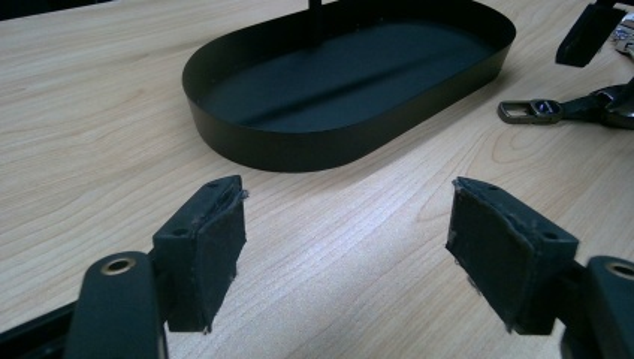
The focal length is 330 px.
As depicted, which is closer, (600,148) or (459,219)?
(459,219)

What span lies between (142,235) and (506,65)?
321 mm

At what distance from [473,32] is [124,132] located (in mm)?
331

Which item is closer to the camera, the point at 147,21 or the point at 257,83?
the point at 257,83

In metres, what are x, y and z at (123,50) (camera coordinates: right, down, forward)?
(-0.185, -0.124, 0.307)

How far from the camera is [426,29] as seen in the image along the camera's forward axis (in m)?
0.346

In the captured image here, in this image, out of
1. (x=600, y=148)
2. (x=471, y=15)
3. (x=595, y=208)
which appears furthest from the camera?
(x=471, y=15)

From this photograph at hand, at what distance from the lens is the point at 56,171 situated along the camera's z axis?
196 mm

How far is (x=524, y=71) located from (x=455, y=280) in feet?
0.765

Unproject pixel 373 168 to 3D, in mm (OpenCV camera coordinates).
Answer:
(34, -7, 200)

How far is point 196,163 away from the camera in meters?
0.202

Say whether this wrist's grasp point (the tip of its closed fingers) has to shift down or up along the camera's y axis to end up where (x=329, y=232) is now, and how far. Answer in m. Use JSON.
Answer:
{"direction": "down", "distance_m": 0.020}

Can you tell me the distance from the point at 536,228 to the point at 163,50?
33.5 centimetres

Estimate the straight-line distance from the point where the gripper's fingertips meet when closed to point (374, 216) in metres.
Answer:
0.066

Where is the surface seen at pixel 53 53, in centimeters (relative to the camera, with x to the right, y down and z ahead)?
(-24.9, -11.9, 30.3)

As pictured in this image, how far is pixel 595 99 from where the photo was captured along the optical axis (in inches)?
9.05

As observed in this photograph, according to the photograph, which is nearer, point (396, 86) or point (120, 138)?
point (120, 138)

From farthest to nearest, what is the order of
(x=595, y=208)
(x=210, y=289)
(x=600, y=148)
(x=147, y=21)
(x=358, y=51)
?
1. (x=147, y=21)
2. (x=358, y=51)
3. (x=600, y=148)
4. (x=595, y=208)
5. (x=210, y=289)

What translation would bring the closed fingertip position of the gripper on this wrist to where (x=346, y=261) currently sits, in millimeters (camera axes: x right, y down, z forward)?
(4, 32, 42)

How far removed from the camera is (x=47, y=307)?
139 mm

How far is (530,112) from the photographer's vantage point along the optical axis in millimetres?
237

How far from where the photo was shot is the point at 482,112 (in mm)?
242

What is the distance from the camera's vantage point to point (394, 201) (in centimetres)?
18.2

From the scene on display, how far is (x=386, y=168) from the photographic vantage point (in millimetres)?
200

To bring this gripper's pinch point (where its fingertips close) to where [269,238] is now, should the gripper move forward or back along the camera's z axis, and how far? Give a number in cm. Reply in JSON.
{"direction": "forward", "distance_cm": 5.1}

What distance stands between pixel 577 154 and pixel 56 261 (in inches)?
12.04

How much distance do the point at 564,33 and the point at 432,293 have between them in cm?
35.9
